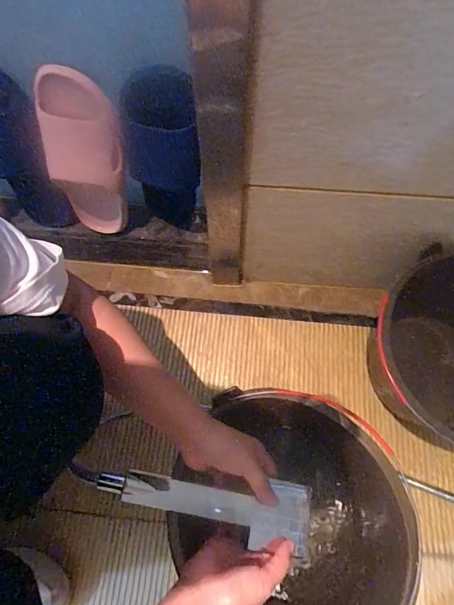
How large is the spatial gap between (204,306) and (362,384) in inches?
12.66

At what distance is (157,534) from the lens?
1.889 feet

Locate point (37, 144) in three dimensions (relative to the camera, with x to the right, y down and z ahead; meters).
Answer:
(-0.243, -0.203, 0.481)

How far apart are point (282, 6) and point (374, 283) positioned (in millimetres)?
488

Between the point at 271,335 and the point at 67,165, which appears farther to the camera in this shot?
the point at 271,335

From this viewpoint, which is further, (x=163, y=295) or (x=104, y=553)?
(x=163, y=295)

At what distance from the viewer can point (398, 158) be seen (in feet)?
1.39

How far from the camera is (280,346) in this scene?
0.67 meters

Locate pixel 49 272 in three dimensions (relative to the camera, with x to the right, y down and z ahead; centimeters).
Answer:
(-15.6, -2.6, 32.9)

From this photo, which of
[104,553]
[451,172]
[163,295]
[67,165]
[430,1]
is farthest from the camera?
[163,295]

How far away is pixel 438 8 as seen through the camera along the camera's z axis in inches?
11.23

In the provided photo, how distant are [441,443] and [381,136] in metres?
0.49

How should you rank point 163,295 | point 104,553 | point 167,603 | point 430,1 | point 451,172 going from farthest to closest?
point 163,295 > point 104,553 > point 451,172 > point 167,603 > point 430,1

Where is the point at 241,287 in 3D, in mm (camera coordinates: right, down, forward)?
(29, -29, 731)

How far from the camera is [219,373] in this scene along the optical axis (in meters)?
0.66

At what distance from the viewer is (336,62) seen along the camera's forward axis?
1.088ft

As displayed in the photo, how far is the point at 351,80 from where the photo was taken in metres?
0.34

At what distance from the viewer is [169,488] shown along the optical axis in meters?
0.42

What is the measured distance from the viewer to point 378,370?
64.1cm

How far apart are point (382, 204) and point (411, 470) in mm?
431

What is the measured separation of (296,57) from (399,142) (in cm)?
15.2

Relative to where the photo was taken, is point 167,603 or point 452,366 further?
point 452,366

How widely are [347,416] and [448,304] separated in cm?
29.0
